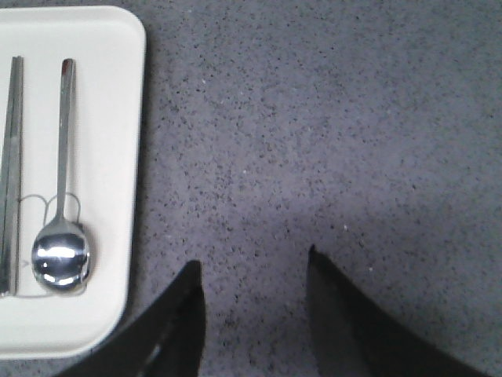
Projected onto the approach axis, the distance from the fingertips to the slim silver utensil located at (60, 251) comes to 117 mm.
For alignment with the slim silver utensil located at (60, 251), the direction of travel is left.
